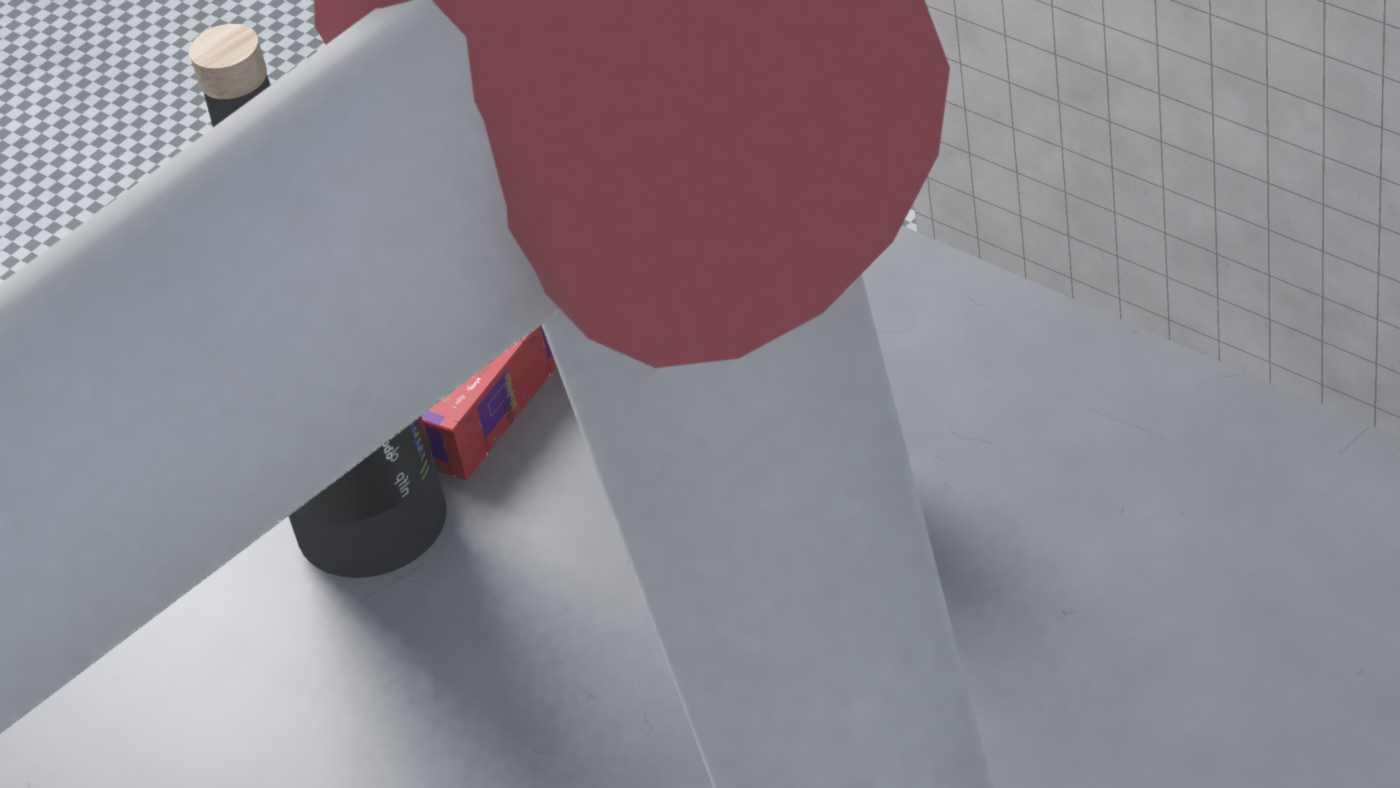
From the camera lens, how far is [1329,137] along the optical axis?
189.7 centimetres

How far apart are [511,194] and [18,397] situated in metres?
0.107

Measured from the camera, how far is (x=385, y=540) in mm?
1492

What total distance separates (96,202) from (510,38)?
2290mm

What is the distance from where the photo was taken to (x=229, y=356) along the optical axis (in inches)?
24.52

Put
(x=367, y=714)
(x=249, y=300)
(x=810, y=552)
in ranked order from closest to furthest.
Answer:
1. (x=249, y=300)
2. (x=810, y=552)
3. (x=367, y=714)

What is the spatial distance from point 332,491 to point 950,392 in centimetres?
31.2

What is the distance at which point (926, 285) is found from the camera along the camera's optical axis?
1.599 meters

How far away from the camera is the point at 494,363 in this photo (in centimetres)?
154.8

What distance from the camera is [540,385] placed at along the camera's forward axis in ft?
5.192

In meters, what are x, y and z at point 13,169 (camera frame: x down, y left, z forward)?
(-0.211, 0.644, 2.904)

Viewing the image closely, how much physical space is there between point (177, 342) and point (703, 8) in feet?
0.410

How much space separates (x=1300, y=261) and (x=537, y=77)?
1432mm

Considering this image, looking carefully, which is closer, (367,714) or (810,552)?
(810,552)

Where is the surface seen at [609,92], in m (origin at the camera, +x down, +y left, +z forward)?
(-0.059, 0.018, 0.605)

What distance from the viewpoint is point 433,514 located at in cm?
151.0

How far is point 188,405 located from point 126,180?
2.297 metres

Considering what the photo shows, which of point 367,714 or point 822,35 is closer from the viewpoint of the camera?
point 822,35

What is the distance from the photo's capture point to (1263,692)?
138.2 centimetres

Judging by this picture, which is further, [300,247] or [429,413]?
[429,413]

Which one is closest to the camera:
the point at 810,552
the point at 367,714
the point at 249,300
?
the point at 249,300

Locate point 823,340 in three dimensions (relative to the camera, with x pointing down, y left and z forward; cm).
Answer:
(-1.2, -2.8, 70.8)

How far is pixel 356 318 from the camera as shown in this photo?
0.628m
